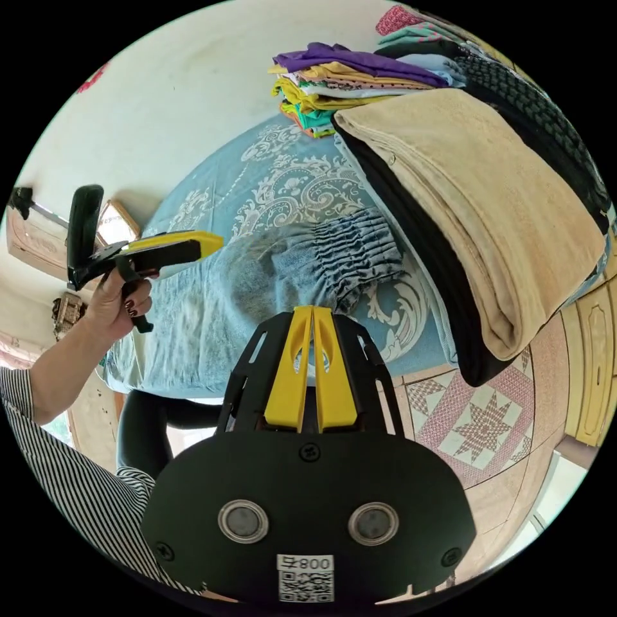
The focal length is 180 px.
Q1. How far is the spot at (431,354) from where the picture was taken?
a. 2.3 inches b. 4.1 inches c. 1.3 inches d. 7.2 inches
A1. d

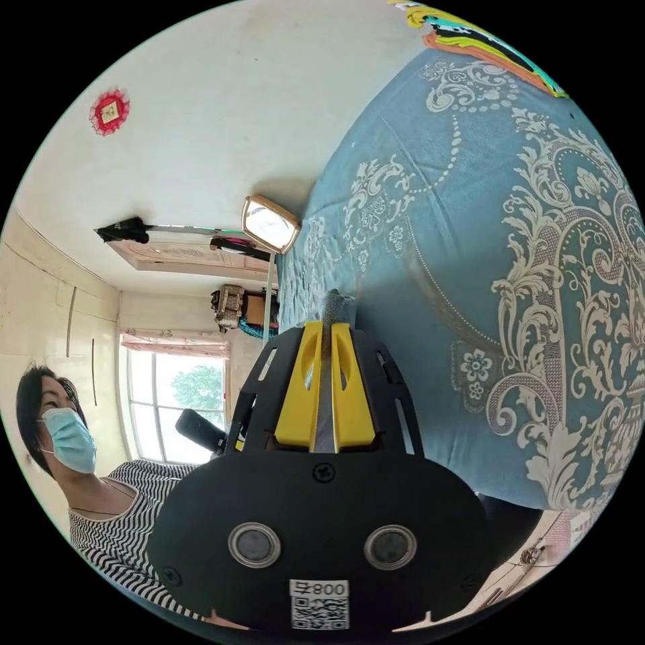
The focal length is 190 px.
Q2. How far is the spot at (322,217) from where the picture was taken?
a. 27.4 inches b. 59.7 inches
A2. a

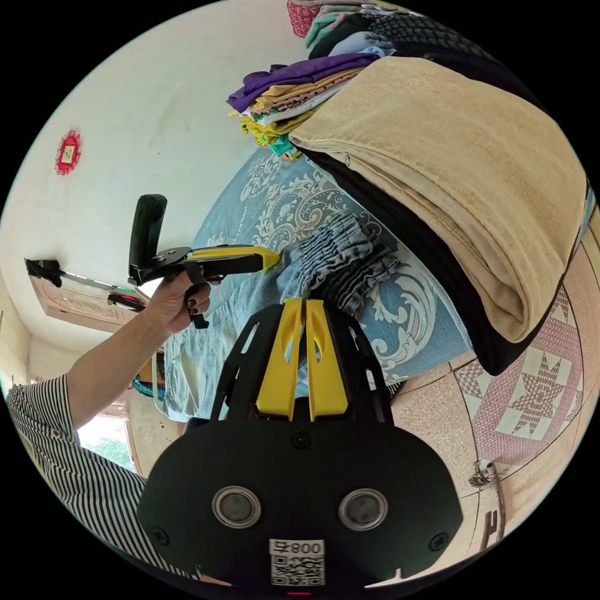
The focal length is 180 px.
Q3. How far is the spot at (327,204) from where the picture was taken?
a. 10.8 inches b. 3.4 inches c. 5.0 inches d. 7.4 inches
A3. a

